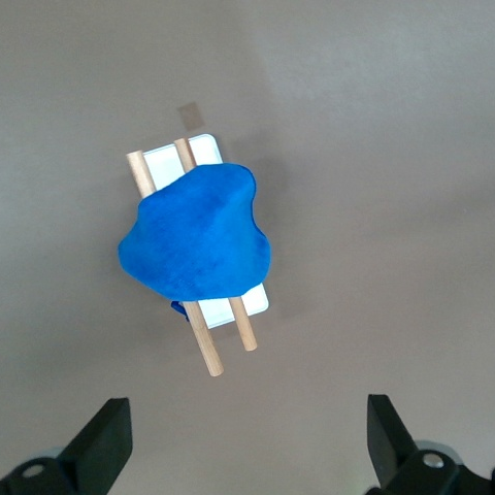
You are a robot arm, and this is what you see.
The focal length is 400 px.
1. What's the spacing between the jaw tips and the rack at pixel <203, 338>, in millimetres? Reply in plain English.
Distance from the claw tips to the rack at pixel <203, 338> is estimated at 254 mm.
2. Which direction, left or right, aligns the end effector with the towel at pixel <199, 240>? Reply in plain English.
For alignment with the towel at pixel <199, 240>, the direction of travel is left.
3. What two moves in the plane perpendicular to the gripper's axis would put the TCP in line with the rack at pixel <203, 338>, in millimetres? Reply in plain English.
To line the gripper up with the rack at pixel <203, 338> in its own frame, it should move 65 mm left and 48 mm down.
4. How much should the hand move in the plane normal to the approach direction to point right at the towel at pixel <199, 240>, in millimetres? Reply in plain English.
Aligning the claw with the towel at pixel <199, 240> in the gripper frame takes 63 mm left and 54 mm up.
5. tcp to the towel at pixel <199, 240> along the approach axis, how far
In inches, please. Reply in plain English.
The forward distance from the fingertips along the gripper's pointing direction to the towel at pixel <199, 240> is 8.6 in.
